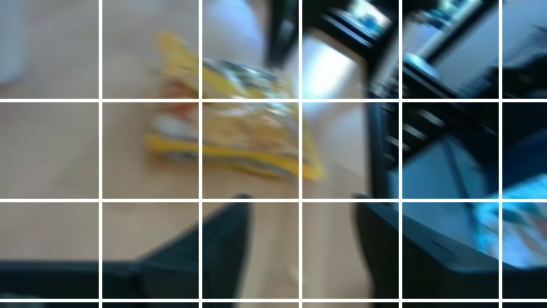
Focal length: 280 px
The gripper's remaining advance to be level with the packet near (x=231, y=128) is 4.0 inches.
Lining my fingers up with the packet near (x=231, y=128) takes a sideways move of 1.7 inches to the left.
